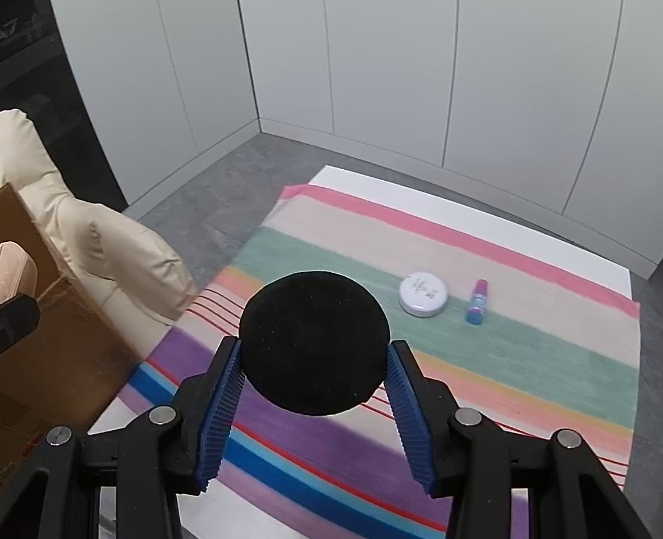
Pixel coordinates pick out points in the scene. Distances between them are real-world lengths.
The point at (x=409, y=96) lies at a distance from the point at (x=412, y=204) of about 77 cm.
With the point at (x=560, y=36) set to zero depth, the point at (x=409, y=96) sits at 43 cm.
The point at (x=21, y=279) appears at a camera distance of 12 cm.
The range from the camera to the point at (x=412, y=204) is 52 cm.
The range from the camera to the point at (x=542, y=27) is 68 cm.
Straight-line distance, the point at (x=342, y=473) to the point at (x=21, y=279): 29 cm.
